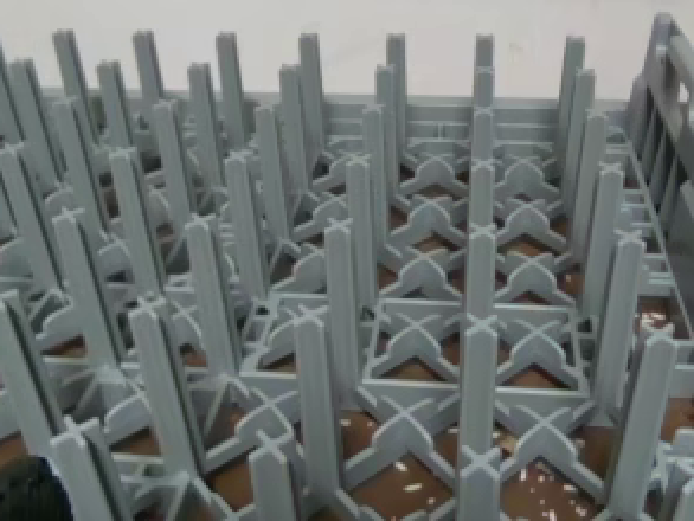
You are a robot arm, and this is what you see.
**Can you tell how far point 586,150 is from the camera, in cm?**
38.5cm.

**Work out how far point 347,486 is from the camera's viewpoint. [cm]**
28.4cm.

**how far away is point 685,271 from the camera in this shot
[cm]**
35.3cm.

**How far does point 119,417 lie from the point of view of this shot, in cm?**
30.9cm.

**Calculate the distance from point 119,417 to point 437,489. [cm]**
12.7cm.

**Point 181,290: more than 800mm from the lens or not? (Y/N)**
N.

